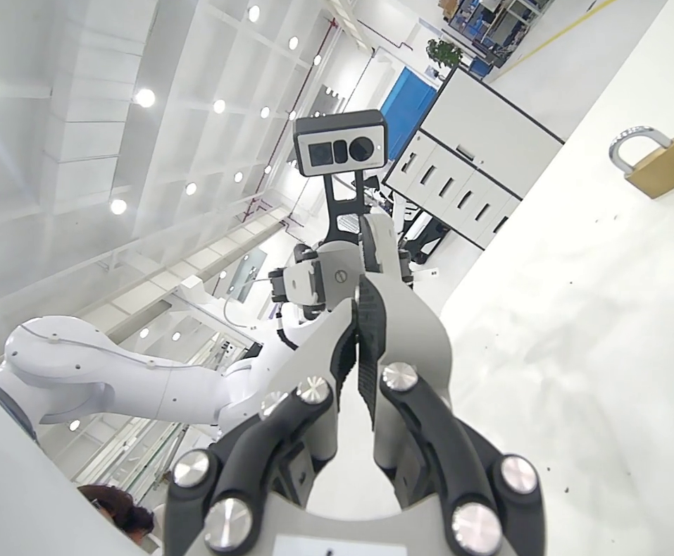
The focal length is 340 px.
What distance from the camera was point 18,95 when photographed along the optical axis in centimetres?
250.9

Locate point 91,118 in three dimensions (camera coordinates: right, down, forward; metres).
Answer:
(-2.365, -1.557, 3.175)

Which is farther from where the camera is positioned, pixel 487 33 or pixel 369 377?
pixel 487 33

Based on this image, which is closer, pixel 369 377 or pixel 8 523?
pixel 369 377

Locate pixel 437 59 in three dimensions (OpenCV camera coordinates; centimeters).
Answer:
(163.8, -353.9, 540.9)

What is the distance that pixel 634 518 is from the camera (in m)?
0.154

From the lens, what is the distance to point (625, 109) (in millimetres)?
370

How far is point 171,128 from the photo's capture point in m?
4.174

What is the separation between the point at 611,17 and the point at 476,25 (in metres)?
3.109

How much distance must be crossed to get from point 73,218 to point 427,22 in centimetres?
574.3

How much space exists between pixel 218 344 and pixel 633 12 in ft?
20.789

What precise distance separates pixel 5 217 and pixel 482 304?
13.518ft

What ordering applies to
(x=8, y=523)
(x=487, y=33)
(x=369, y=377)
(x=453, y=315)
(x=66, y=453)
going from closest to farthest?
(x=369, y=377)
(x=8, y=523)
(x=453, y=315)
(x=66, y=453)
(x=487, y=33)

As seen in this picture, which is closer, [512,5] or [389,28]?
[512,5]

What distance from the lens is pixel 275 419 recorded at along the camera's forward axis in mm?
77

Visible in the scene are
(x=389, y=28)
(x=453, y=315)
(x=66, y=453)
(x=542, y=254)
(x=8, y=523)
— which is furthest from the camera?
(x=389, y=28)

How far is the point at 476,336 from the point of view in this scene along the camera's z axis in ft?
1.418

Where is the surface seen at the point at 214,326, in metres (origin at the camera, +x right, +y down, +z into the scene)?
(-1.933, 0.752, 5.366)

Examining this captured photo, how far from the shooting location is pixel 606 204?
321 millimetres

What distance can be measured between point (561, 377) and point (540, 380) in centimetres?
2.2

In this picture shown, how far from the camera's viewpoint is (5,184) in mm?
2810

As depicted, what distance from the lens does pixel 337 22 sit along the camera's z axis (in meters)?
5.901

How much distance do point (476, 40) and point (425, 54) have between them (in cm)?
97.2
